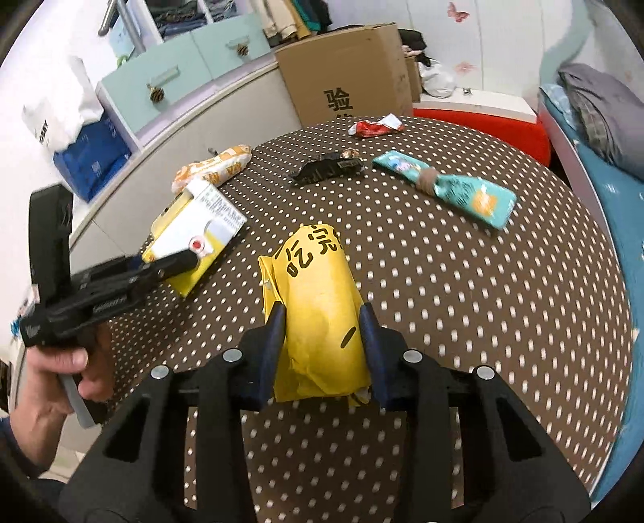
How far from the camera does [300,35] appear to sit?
2.757 ft

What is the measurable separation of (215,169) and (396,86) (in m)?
0.791

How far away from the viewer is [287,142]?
346 millimetres

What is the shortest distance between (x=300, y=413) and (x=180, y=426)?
0.088 meters

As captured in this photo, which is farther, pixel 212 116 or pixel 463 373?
pixel 212 116

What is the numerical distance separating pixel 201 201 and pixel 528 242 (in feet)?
0.899

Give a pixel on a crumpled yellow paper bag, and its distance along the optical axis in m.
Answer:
(318, 305), 0.106 m

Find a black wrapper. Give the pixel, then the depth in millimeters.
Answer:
[326,169], 246 millimeters

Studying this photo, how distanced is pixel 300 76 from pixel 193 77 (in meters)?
0.418

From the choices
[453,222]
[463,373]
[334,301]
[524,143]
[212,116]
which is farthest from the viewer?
[524,143]

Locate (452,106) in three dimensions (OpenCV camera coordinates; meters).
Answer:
(0.645, -0.711, 0.972)

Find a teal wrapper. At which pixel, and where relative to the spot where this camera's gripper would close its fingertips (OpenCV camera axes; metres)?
(455,189), offset (0.101, -0.082, 0.039)

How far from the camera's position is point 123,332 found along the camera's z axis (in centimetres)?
20.4

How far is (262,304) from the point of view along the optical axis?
180 mm

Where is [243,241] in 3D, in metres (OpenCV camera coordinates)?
(-0.078, -0.007, 0.234)

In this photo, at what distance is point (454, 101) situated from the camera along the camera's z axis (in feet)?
3.173

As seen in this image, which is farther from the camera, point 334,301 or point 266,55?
point 266,55

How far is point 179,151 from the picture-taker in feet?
2.003

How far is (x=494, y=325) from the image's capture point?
118mm

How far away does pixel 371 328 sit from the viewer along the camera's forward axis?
9.3 centimetres
